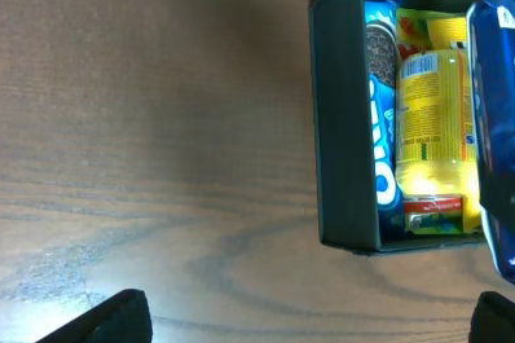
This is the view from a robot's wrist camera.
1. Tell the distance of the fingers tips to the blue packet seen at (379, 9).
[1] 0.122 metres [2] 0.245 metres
[2] 0.245 metres
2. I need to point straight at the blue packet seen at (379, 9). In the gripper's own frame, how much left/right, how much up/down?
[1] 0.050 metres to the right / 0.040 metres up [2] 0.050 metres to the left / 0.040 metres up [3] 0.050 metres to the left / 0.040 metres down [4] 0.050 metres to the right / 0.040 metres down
[1] 0.050 metres to the right / 0.040 metres up
